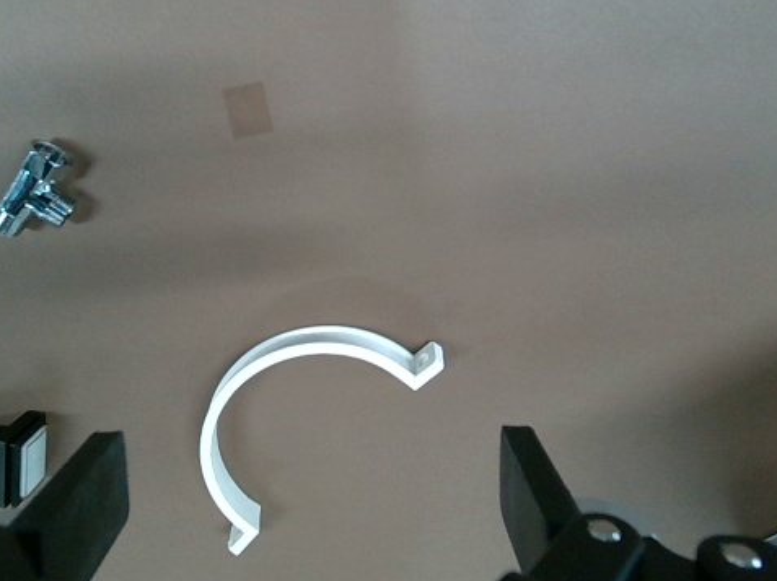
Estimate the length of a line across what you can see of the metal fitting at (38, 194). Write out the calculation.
True span ≈ 3.6 cm
Opposite edges: (13, 181), (71, 213)
Span in the image = √((71 - 13)² + (213 - 181)²) = 66 px
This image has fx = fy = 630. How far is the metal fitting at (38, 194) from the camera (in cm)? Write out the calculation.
Depth = focal length × true span / span in the image = 630 × 3.6 / 66 = 34.4 cm
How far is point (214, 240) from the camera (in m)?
0.383
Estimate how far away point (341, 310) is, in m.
0.400
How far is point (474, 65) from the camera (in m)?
0.364
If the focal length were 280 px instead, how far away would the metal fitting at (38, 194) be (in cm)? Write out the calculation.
Depth = focal length × true span / span in the image = 280 × 3.6 / 66 = 15.3 cm
